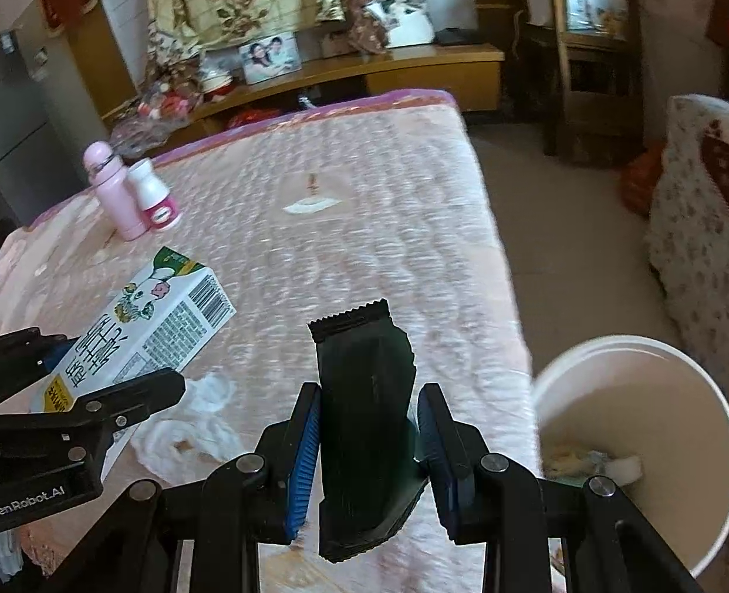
What's the camera depth reading for the surface at (193, 107) in m? Digits only.
1.304
Work out which of the surface at (409, 226) and the surface at (424, 377) is closer to the camera.
surface at (424, 377)
Along the viewing direction, how far away is the surface at (130, 56) in m? Digits only.
1.297
Is the surface at (227, 183) more than 1m from where the picture was taken? True or false?
False
